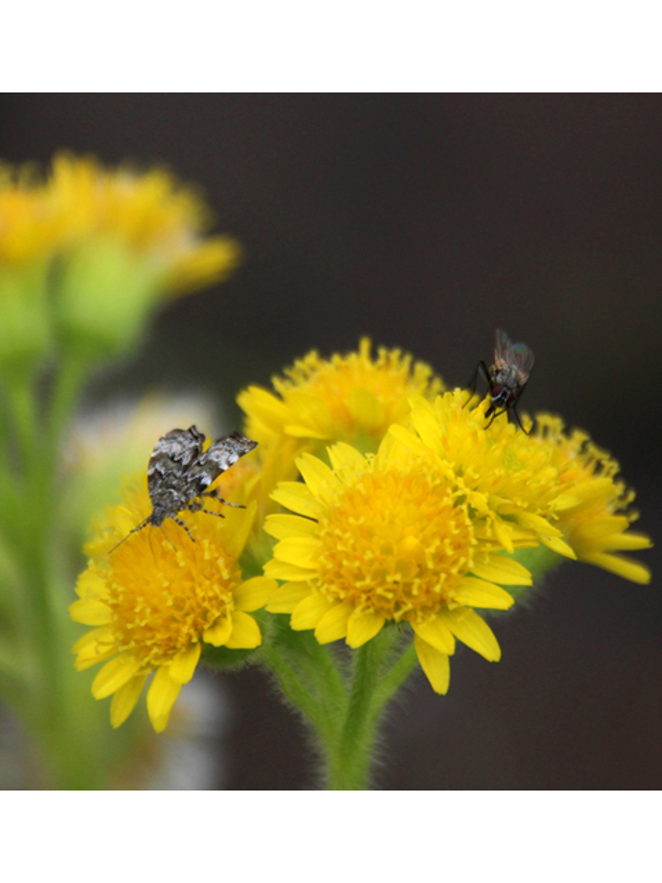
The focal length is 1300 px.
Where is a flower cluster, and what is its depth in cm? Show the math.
Location: (359, 526)
Endpoints: (73, 609), (611, 460)
Apparent span = √((611 − 73)² + (609 − 460)²) = 558 px
Real span ≈ 4.4 cm
Depth = focal length × real span / apparent span = 1300 × 4.4 / 558 = 10.3 cm
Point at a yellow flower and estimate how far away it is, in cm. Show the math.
Location: (386, 555)
Endpoints: (273, 494), (505, 607)
Apparent span = √((505 − 273)² + (607 − 494)²) = 258 px
Real span ≈ 2.0 cm
Depth = focal length × real span / apparent span = 1300 × 2.0 / 258 = 10.1 cm
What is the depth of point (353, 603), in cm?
9.9
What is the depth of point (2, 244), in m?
0.137
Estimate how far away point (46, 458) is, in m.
0.143
